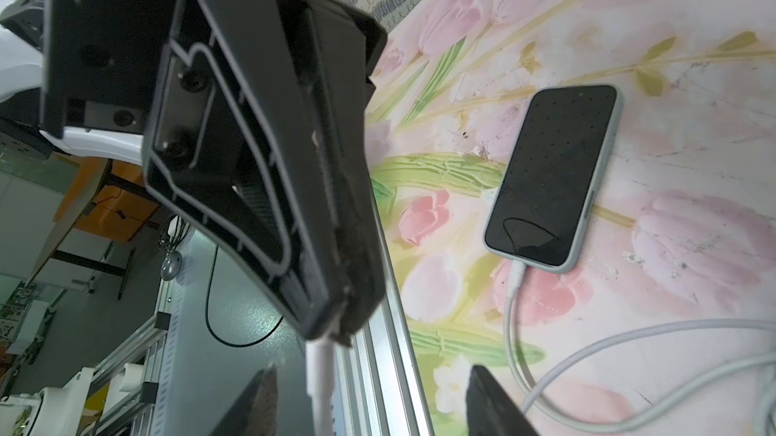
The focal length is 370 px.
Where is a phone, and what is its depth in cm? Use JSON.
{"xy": [555, 170], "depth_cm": 29.8}
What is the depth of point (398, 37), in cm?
56.5
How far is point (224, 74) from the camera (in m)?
0.083
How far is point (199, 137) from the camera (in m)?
0.104
